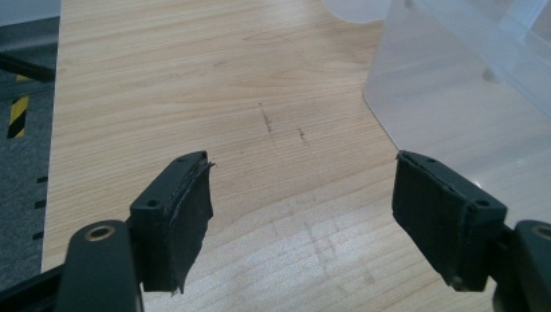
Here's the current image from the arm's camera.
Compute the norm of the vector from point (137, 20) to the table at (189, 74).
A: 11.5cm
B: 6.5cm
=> A
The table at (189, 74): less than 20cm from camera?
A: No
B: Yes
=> A
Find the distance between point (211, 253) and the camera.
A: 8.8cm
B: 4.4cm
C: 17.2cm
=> C
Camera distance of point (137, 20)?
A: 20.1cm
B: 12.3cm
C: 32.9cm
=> C
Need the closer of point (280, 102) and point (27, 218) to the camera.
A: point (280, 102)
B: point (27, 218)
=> A
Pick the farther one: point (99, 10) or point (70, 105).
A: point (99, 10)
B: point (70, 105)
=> A
